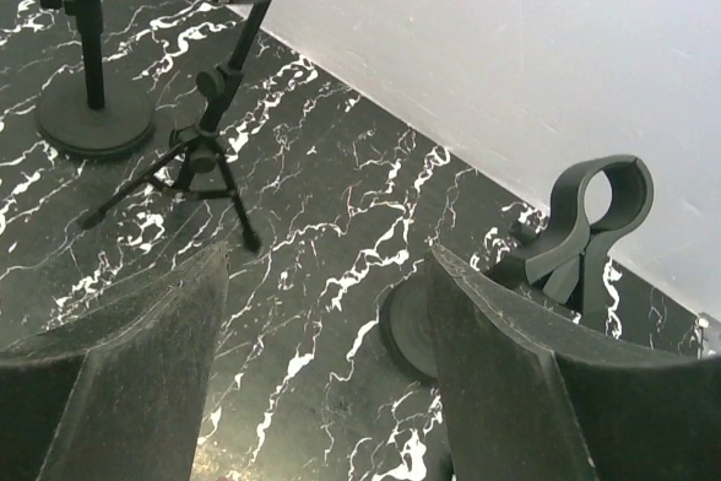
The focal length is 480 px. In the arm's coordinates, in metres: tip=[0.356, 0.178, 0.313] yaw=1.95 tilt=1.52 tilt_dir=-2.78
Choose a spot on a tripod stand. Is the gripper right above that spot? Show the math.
Tripod stand: pixel (194, 141)
Where the gripper would land: (226, 439)
Offset right in the picture ≈ -0.065 m
Offset up in the picture ≈ 0.210 m
Picture right, in the arm's axes = (cos(yaw), sin(yaw)) = (cos(1.95), sin(1.95)) = (-0.370, 0.929)
Picture up, in the arm's axes = (-sin(yaw), cos(yaw)) = (-0.929, -0.370)
Move = offset right × picture right + offset up × picture up = -0.065 × (-0.370, 0.929) + 0.210 × (-0.929, -0.370) = (-0.171, -0.138) m
Goal = tip + move = (0.356, 0.178) + (-0.171, -0.138) = (0.185, 0.040) m
Distance to move = √((-0.171)² + (-0.138)²) = 0.220 m
Lined up (within 0.02 m)? 0.220 ≥ 0.02, so no
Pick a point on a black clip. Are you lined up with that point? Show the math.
Black clip: pixel (562, 260)
Where the gripper would land: (226, 439)
Offset right in the picture ≈ 0.164 m
Offset up in the picture ≈ 0.064 m
Picture right, in the arm's axes = (cos(yaw), sin(yaw)) = (cos(1.95), sin(1.95)) = (-0.370, 0.929)
Picture up, in the arm's axes = (-sin(yaw), cos(yaw)) = (-0.929, -0.370)
Move = offset right × picture right + offset up × picture up = 0.164 × (-0.370, 0.929) + 0.064 × (-0.929, -0.370) = (-0.120, 0.129) m
Goal = tip + move = (0.356, 0.178) + (-0.120, 0.129) = (0.236, 0.307) m
Distance to move = √((-0.120)² + 0.129²) = 0.176 m
Lined up (within 0.02 m)? 0.176 ≥ 0.02, so no
